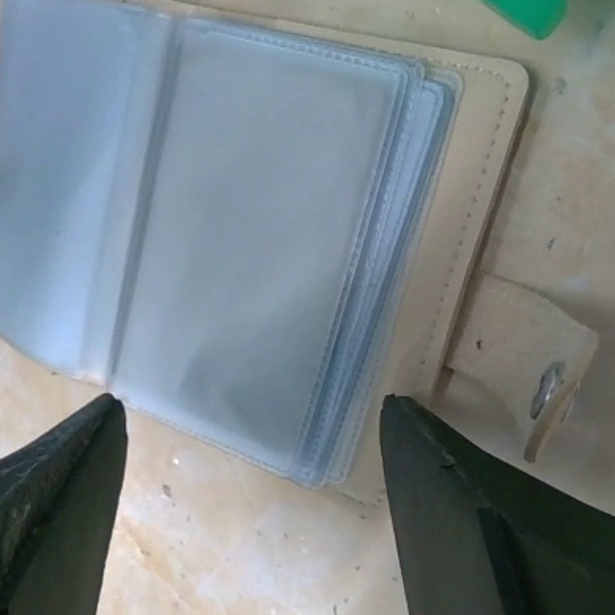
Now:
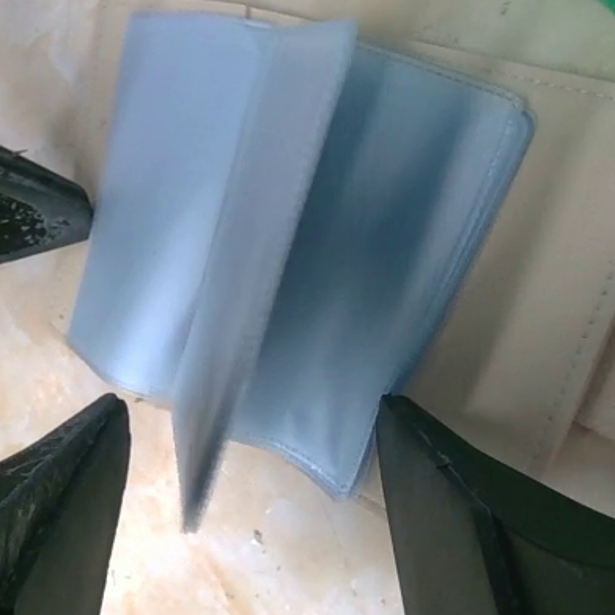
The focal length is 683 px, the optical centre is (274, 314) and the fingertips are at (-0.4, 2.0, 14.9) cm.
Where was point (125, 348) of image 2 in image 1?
[44, 326]
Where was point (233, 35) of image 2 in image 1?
[111, 18]
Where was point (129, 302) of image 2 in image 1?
[40, 283]
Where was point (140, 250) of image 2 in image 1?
[43, 232]
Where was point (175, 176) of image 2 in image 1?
[64, 156]
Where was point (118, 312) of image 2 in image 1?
[30, 292]
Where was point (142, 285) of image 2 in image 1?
[50, 265]
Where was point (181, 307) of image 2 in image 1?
[90, 282]
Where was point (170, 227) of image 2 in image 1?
[68, 207]
